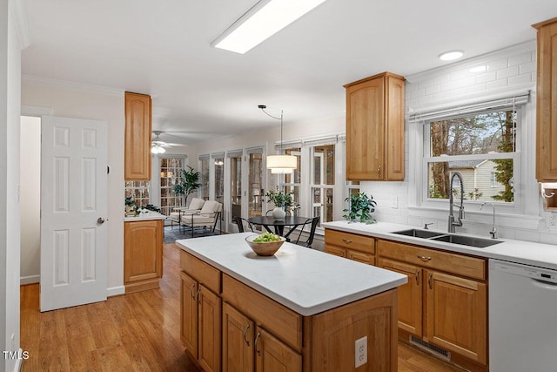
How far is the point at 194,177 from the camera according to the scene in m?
9.11

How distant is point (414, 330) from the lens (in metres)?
2.71

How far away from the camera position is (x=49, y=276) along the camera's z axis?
3.45 meters

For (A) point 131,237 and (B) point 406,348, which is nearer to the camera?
(B) point 406,348

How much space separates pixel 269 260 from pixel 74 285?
272cm

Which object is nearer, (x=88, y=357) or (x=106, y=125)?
(x=88, y=357)

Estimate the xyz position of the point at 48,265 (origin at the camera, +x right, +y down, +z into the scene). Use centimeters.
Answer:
(-238, 82, 344)

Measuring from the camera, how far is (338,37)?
2.49 meters

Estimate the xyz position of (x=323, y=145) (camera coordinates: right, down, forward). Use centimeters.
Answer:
(73, -67, 542)

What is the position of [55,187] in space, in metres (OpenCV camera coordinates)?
(-2.32, 0.02, 3.45)

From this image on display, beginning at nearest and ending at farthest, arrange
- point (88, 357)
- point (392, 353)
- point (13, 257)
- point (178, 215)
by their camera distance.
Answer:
point (392, 353) < point (13, 257) < point (88, 357) < point (178, 215)

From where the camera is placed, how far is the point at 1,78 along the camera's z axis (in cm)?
170

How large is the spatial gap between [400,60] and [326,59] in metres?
0.66

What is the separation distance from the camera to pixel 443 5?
2043 mm

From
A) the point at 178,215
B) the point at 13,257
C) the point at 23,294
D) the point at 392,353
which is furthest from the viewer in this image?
the point at 178,215

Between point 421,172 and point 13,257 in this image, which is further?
point 421,172

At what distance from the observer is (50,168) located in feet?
11.2

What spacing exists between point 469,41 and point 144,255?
398 centimetres

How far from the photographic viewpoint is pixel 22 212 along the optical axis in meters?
4.48

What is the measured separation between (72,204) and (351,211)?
3006mm

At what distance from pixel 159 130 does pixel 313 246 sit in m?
4.00

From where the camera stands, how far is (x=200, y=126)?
6520mm

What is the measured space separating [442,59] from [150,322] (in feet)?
11.8
